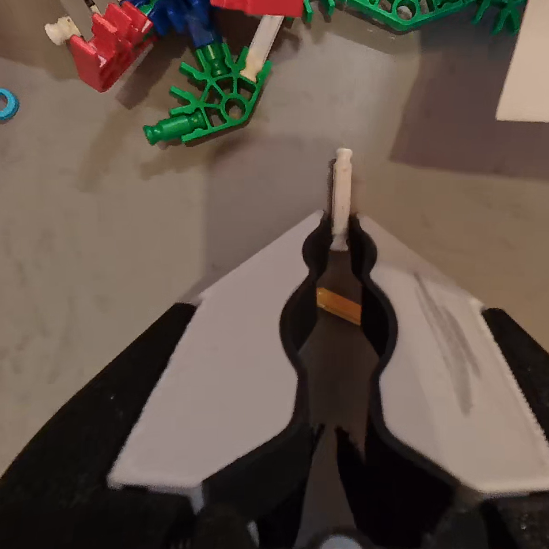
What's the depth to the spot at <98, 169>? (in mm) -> 159 millimetres
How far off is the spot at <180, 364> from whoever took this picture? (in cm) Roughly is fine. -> 9 centimetres
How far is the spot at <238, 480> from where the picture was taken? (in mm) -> 67 millimetres
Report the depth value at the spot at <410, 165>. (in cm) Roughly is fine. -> 15 centimetres
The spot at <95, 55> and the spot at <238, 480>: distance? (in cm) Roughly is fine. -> 11 centimetres
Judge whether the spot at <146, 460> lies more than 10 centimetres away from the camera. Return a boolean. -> False
